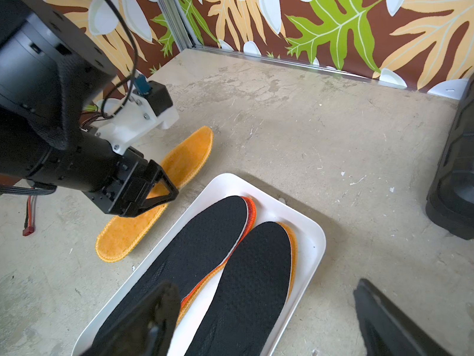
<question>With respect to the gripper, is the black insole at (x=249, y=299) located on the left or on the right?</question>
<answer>That's left.</answer>
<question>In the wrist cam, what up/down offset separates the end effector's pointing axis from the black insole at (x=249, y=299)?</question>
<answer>Target offset 130 mm down.</answer>
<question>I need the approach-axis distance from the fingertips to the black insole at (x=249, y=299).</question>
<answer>The black insole at (x=249, y=299) is 83 mm ahead.</answer>
